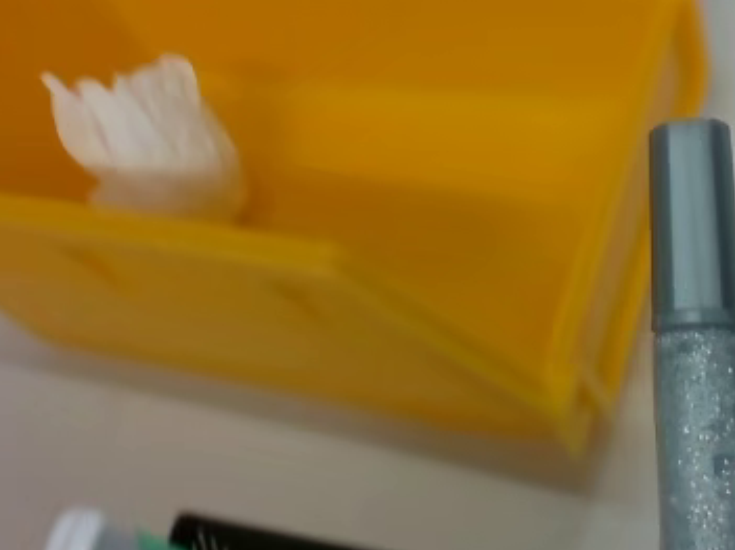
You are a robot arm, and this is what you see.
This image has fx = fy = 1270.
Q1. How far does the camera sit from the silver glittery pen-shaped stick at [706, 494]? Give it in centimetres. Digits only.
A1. 18.2

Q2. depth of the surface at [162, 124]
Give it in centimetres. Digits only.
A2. 38.6

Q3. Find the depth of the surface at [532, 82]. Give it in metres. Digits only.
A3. 0.395

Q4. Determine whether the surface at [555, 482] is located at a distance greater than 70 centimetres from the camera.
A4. No.

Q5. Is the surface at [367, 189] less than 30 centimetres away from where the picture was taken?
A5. No.

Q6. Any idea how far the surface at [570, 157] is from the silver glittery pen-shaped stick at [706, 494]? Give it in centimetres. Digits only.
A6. 21.9

